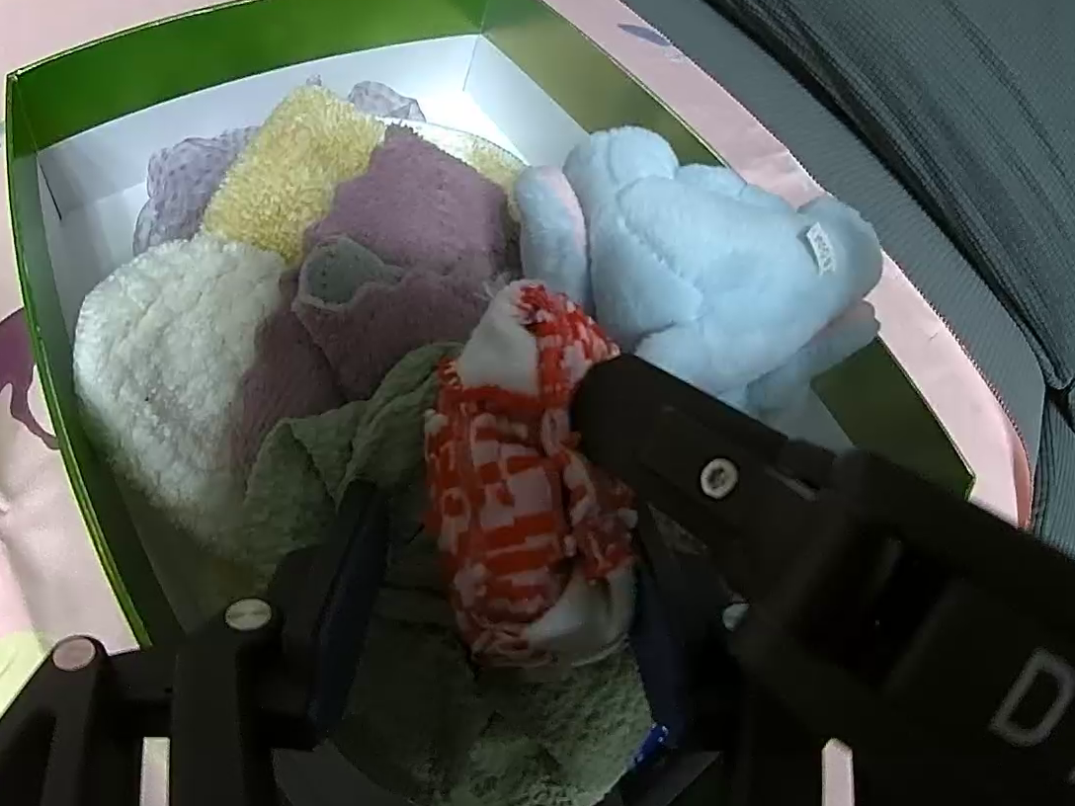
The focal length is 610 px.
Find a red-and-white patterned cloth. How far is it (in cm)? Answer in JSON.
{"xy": [525, 495], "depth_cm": 9.0}
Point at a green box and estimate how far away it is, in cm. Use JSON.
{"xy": [260, 21], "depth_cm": 18.0}
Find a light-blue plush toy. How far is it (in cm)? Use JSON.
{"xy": [704, 268], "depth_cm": 12.3}
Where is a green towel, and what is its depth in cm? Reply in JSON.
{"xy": [525, 733], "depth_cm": 9.3}
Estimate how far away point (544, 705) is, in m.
0.095
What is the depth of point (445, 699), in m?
0.094
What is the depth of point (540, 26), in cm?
22.1
